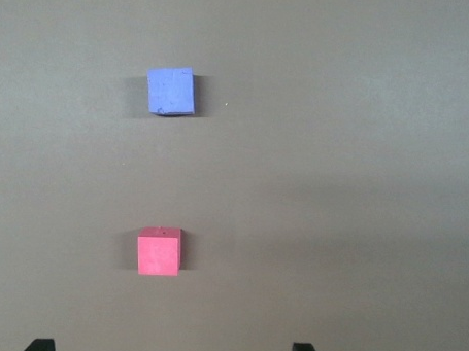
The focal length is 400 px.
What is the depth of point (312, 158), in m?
0.621
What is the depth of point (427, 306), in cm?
66.4
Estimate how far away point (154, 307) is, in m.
0.672
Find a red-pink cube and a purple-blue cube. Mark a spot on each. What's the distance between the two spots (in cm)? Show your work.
Red-pink cube: at (158, 241), depth ~ 59.2 cm
Purple-blue cube: at (169, 85), depth ~ 54.6 cm
Gap in the image plane ~ 21.7 cm
Depth gap = 59.2 - 54.6 = 4.6 cm
Distance = sqrt(gap in the image plane**2 + depth gap**2) = sqrt(21.7**2 + 4.6**2) = 22.2 cm
